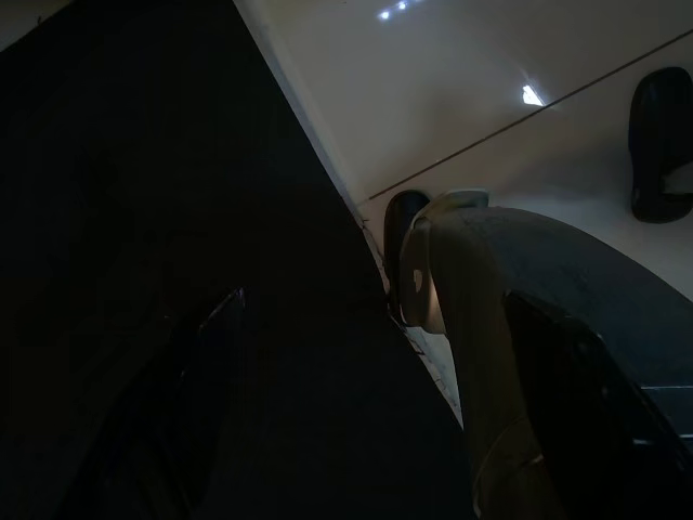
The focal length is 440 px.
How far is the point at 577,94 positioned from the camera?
1.785ft

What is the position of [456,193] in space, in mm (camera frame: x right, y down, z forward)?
(78, -48, 306)

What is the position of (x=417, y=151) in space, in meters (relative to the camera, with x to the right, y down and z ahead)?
(0.096, -0.149, 0.586)

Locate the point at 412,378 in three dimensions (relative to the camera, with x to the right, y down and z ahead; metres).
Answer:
(0.091, 0.162, 0.602)

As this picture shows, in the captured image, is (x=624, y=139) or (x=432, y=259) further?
(x=624, y=139)

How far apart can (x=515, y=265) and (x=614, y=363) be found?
7.6 centimetres

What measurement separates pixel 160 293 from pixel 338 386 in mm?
281

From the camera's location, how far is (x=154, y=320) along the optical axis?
0.612m

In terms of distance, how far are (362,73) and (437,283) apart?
42.0 centimetres

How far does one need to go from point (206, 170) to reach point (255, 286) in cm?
16.7

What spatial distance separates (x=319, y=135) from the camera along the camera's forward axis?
0.602 metres

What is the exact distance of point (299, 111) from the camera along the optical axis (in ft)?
1.915

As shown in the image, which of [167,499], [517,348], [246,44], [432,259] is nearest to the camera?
[167,499]

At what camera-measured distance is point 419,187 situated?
0.598 meters

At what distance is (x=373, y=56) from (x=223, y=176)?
0.249m

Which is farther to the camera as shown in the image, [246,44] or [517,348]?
[246,44]

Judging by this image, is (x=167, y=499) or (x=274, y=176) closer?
(x=167, y=499)

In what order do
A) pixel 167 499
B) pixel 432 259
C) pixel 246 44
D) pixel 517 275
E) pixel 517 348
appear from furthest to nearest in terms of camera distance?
pixel 246 44 > pixel 432 259 > pixel 517 275 > pixel 517 348 > pixel 167 499

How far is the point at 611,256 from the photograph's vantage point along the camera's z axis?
0.160 metres

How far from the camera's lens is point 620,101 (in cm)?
54.2

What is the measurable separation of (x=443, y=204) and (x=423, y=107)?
0.314m

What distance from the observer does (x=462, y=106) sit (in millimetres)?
560

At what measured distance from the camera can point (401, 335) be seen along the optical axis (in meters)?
0.592
